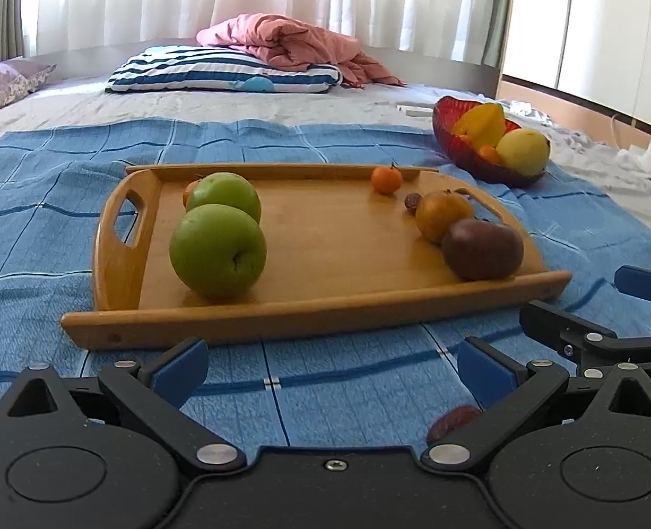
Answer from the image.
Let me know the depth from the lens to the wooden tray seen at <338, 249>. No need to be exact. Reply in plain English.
Its depth is about 32 cm.
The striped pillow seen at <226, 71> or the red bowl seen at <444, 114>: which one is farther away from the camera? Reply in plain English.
The striped pillow, by depth.
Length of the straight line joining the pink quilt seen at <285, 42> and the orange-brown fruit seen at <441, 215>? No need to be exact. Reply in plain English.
About 93 cm.
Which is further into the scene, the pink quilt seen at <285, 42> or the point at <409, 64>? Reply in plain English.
The point at <409, 64>, by depth.
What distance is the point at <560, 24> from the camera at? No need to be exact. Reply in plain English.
Roughly 113 cm from the viewpoint.
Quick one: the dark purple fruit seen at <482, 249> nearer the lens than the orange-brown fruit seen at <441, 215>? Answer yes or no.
Yes.
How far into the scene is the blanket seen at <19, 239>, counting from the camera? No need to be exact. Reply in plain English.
About 27 cm from the camera.
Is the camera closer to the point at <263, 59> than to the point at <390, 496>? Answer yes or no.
No.
